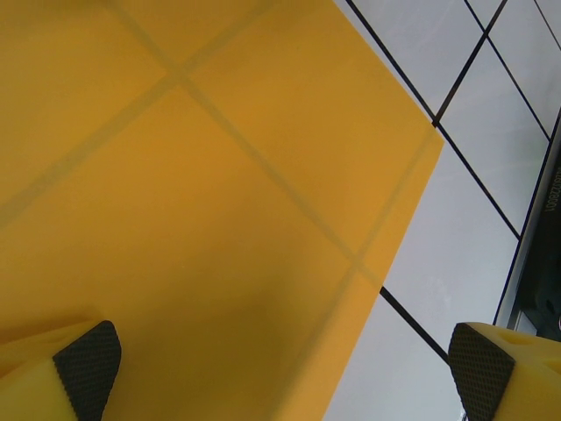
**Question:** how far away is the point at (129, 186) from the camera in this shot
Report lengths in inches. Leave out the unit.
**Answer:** 4

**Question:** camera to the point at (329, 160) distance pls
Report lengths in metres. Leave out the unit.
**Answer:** 0.15

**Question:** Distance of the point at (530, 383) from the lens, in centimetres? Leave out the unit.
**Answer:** 6

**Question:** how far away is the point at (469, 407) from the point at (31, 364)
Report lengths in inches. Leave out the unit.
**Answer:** 4

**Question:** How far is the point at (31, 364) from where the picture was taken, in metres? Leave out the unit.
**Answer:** 0.07

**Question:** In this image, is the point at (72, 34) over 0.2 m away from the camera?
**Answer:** no

